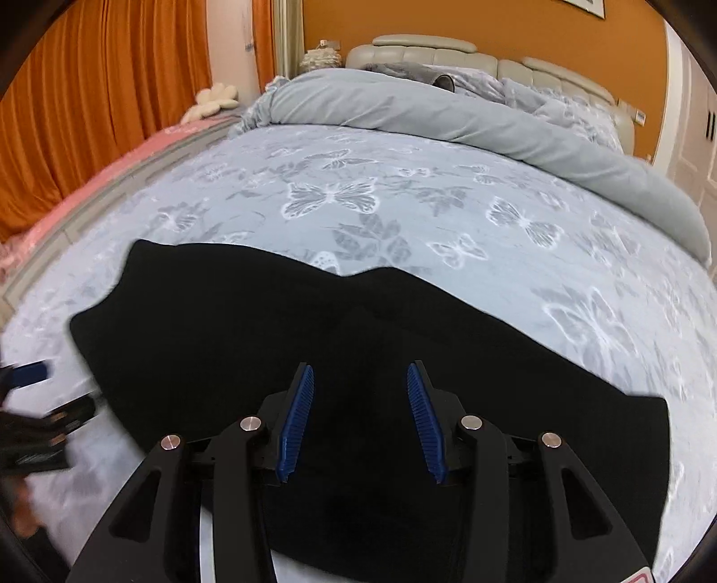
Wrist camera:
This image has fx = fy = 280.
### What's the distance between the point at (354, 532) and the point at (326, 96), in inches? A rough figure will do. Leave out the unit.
41

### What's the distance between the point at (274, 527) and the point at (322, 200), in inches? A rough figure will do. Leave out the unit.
15

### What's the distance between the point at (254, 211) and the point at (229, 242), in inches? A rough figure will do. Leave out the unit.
3

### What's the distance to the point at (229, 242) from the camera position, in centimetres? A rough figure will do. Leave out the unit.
32

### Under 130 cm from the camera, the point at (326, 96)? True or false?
true

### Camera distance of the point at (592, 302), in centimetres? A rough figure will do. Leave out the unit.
24

